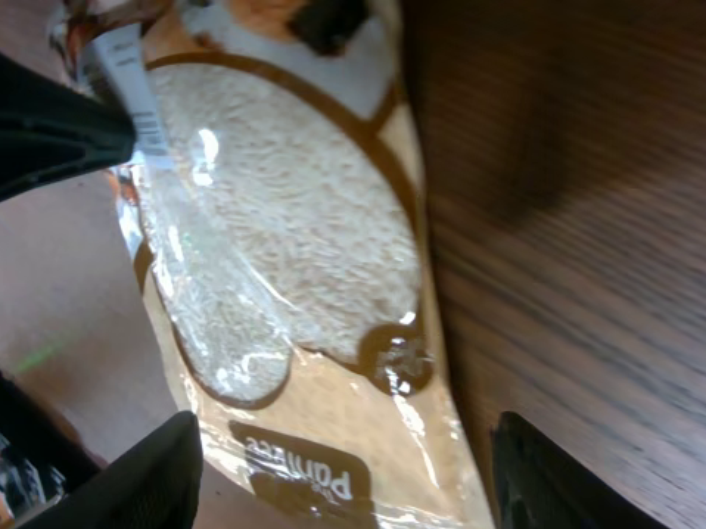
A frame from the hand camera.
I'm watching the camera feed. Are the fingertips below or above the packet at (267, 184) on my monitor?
below
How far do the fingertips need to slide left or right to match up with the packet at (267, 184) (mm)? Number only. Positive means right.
-21
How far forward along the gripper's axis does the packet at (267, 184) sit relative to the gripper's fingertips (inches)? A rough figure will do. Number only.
2
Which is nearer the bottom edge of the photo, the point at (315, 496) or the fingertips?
the point at (315, 496)
